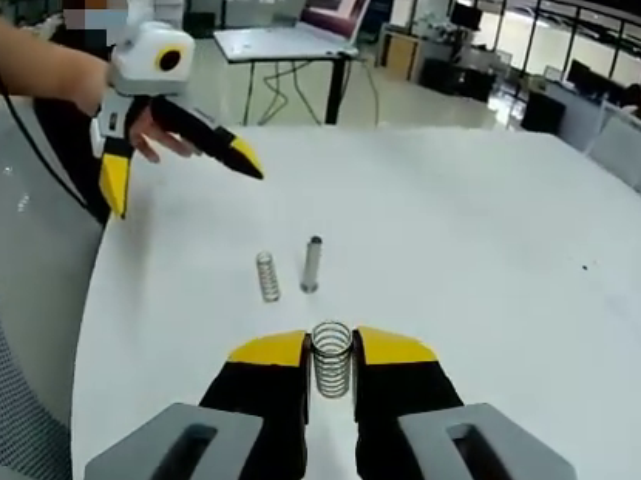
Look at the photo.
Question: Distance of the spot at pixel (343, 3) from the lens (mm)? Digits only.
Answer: 567

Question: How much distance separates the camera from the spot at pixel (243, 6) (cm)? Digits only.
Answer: 415.6

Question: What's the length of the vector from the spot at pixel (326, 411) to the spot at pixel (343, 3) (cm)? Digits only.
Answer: 72.1

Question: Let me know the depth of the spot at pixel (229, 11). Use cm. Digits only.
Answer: 416.1

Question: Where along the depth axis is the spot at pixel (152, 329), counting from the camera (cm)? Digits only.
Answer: 24.1

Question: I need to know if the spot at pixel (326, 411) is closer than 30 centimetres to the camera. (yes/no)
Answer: yes

